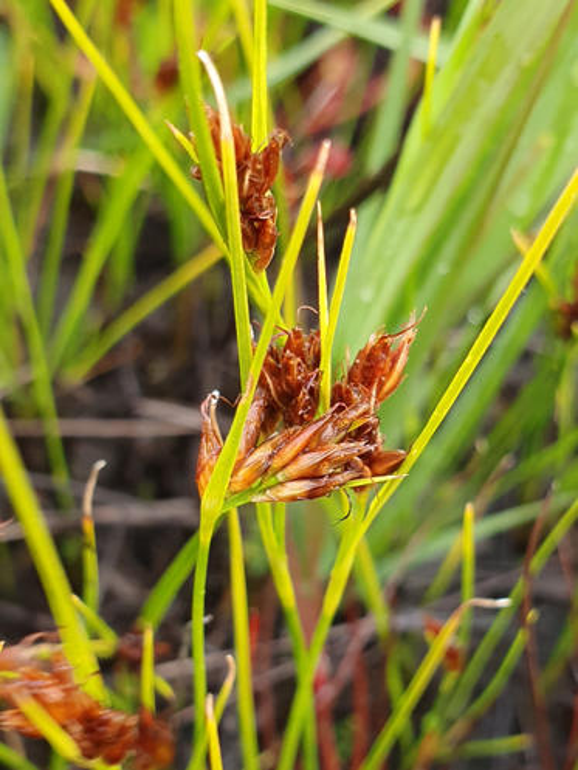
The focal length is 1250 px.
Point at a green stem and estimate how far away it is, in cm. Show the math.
Position in the image: (200, 639)
Opposite edges: (197, 769), (206, 524)
Size in pixels = √((206 − 197)² + (769 − 524)²) = 245 px
Actual size ≈ 1.5 cm
Depth = focal length × actual size ÷ size in pixels = 1250 × 1.5 ÷ 245 = 7.7 cm
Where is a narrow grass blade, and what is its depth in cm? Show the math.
Position in the image: (233, 222)
Opposite edges: (205, 51), (245, 383)
Size in pixels = √((245 − 205)² + (383 − 51)²) = 334 px
Actual size ≈ 1.8 cm
Depth = focal length × actual size ÷ size in pixels = 1250 × 1.8 ÷ 334 = 6.7 cm
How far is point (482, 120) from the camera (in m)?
0.101
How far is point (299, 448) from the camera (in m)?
0.070
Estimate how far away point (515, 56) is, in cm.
9.8
